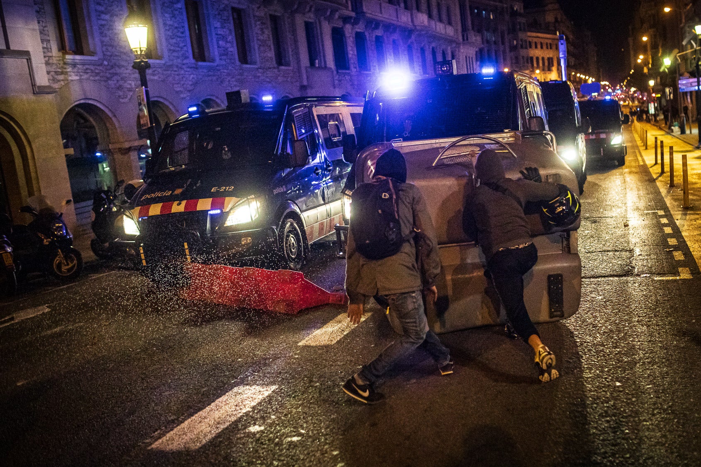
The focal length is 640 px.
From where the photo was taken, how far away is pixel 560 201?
185 inches

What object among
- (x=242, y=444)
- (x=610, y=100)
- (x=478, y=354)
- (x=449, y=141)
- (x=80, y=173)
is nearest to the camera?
(x=242, y=444)

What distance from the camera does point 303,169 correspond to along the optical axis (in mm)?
9406

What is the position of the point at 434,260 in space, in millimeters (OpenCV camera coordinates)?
(551, 175, 4184)

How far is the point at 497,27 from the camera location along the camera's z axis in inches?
2891

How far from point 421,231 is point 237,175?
4.86 meters

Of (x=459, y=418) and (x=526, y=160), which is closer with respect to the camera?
(x=459, y=418)

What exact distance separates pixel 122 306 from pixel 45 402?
3.14 meters

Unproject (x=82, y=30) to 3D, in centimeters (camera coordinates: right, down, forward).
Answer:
(-752, -571, 1783)

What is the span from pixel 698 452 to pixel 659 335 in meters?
1.99

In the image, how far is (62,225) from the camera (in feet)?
35.0

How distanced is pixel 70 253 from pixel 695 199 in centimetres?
1149

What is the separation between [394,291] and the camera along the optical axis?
4062 millimetres

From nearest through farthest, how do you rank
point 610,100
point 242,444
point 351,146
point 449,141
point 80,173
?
point 242,444 → point 449,141 → point 351,146 → point 80,173 → point 610,100

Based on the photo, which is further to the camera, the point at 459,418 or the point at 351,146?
the point at 351,146

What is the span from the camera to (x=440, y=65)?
9.54m

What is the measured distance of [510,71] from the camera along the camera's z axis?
7.40 m

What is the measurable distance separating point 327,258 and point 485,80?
378 centimetres

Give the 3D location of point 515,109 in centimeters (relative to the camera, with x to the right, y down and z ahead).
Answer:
(179, -134, 688)

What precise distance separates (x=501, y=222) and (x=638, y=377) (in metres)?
1.42

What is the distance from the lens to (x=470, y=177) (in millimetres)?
5168

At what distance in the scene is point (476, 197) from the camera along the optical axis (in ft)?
14.9
